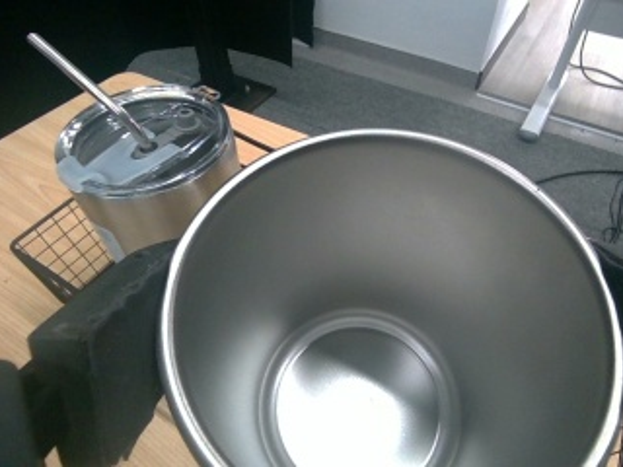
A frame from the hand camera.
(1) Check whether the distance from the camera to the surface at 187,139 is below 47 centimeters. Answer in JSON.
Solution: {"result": true}
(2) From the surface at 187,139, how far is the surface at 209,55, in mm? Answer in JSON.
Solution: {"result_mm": 1397}
